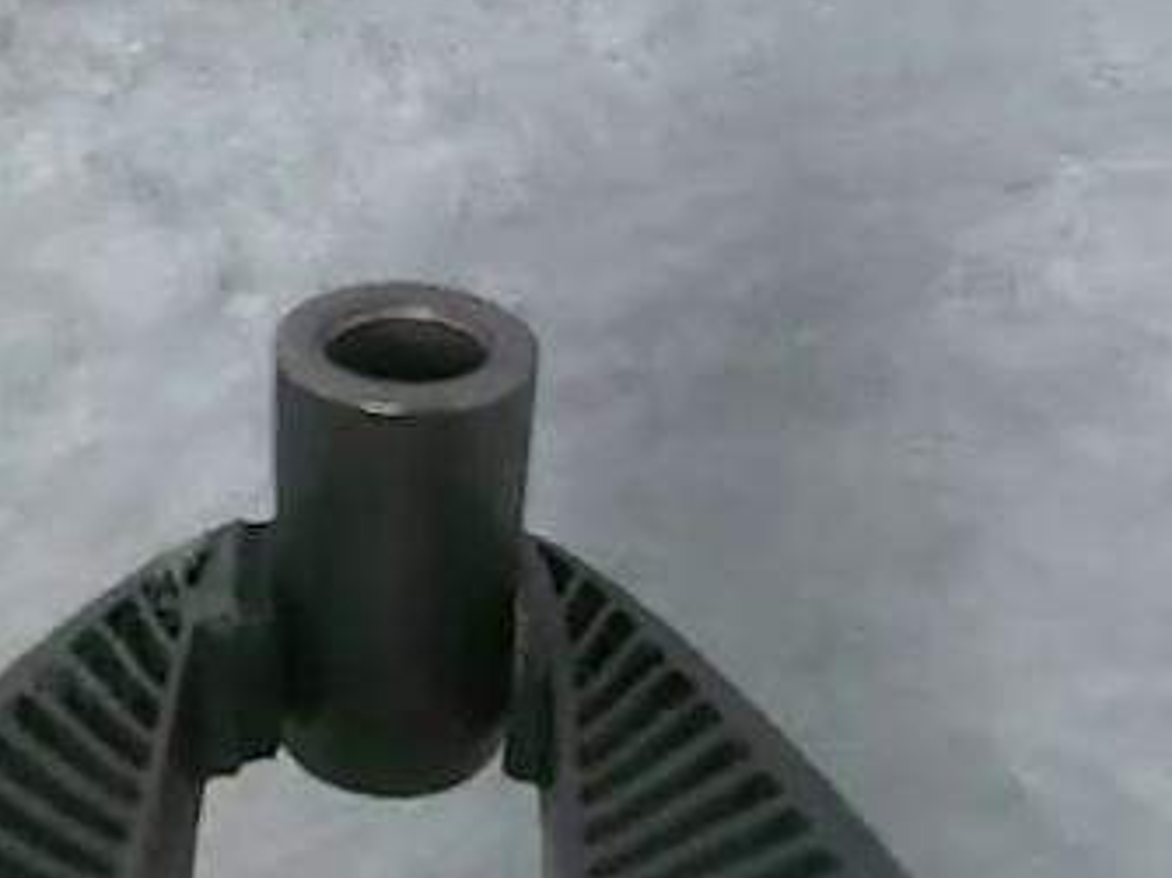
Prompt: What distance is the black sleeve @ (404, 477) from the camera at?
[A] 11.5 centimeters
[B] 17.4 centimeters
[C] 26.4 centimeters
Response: [A]

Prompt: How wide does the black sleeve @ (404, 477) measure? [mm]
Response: 19 millimeters.

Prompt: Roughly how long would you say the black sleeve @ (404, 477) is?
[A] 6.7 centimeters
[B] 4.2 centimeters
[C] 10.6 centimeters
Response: [B]

